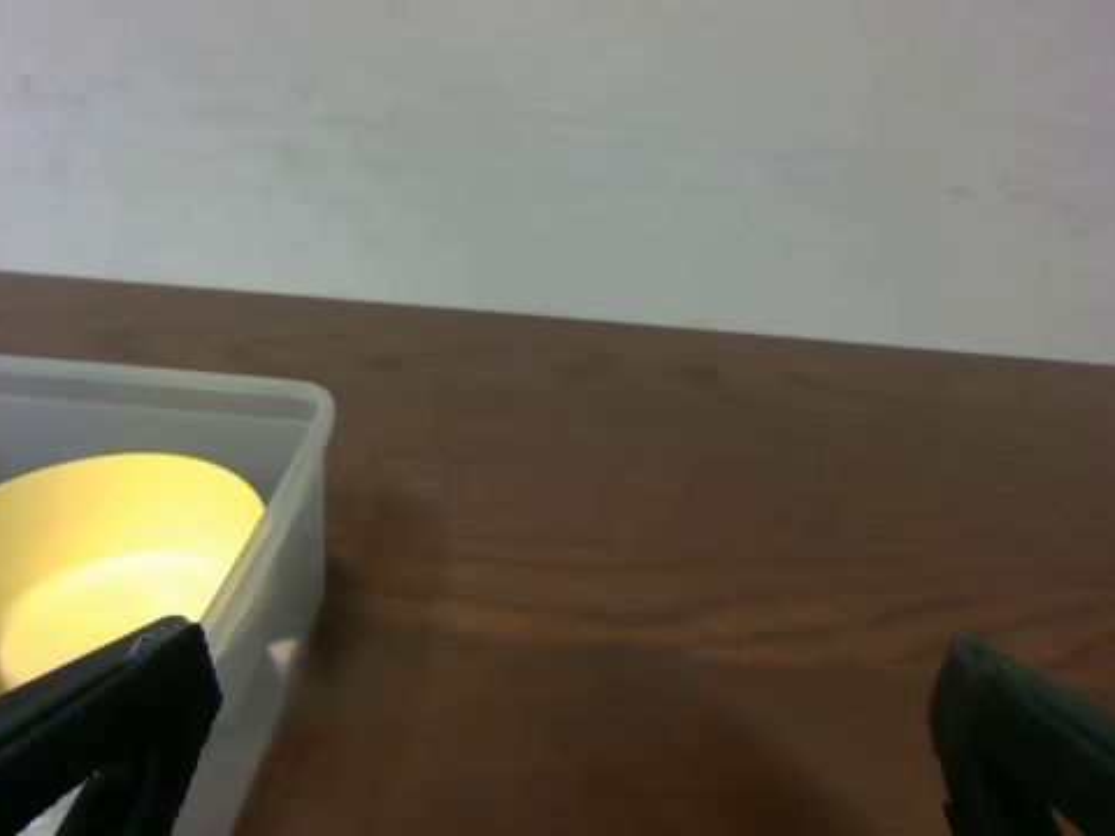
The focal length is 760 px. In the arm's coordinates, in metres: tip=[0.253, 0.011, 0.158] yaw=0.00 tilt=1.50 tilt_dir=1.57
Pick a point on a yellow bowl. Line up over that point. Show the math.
Yellow bowl: pixel (91, 549)
Where the gripper would land: below the image
Error right in the image ≈ -0.181 m
Error up in the image ≈ 0.161 m
Image right, in the arm's axes = (cos(yaw), sin(yaw)) = (cos(0.00), sin(0.00)) = (1.000, 0.000)
Image up, in the arm's axes = (-sin(yaw), cos(yaw)) = (0.000, 1.000)
Move = error right × image right + error up × image up = -0.181 × (1.000, 0.000) + 0.161 × (0.000, 1.000) = (-0.181, 0.161) m
Target = tip + move = (0.253, 0.011) + (-0.181, 0.161) = (0.072, 0.172) m
Distance to move = √((-0.181)² + 0.161²) = 0.242 m
Lined up to begin with (within 0.02 m)? 0.242 ≥ 0.02, so no
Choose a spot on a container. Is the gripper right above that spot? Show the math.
Container: pixel (15, 414)
Where the gripper would land: below the image
Error right in the image ≈ -0.217 m
Error up in the image ≈ 0.192 m
Image right, in the arm's axes = (cos(yaw), sin(yaw)) = (cos(0.00), sin(0.00)) = (1.000, 0.000)
Image up, in the arm's axes = (-sin(yaw), cos(yaw)) = (0.000, 1.000)
Move = error right × image right + error up × image up = -0.217 × (1.000, 0.000) + 0.192 × (0.000, 1.000) = (-0.217, 0.192) m
Target = tip + move = (0.253, 0.011) + (-0.217, 0.192) = (0.036, 0.203) m
Distance to move = √((-0.217)² + 0.192²) = 0.290 m
Lined up (within 0.02 m)? 0.290 ≥ 0.02, so no
